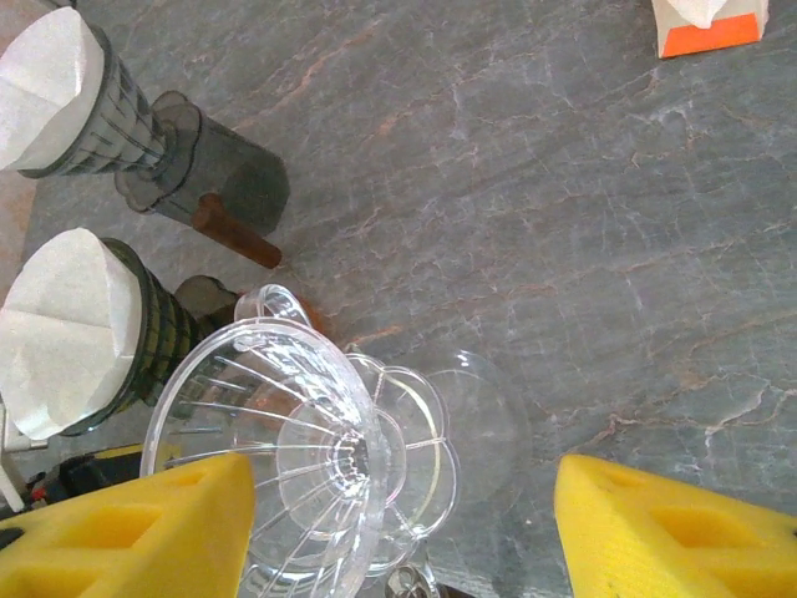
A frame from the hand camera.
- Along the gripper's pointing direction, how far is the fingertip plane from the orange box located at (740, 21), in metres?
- It's 0.256 metres.
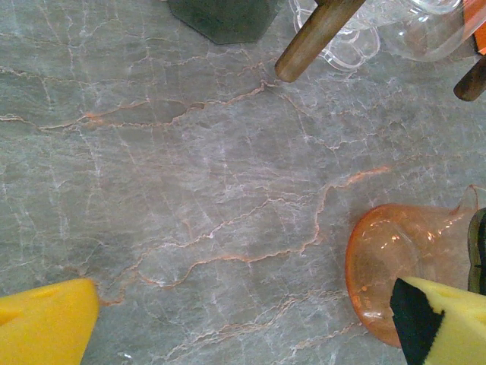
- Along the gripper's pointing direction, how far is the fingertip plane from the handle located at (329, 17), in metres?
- It's 0.124 metres.
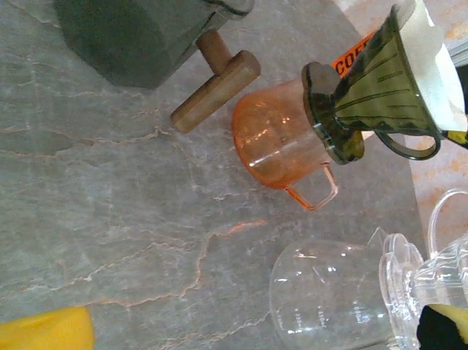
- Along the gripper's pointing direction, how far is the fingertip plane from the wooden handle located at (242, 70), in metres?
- It's 0.152 metres.
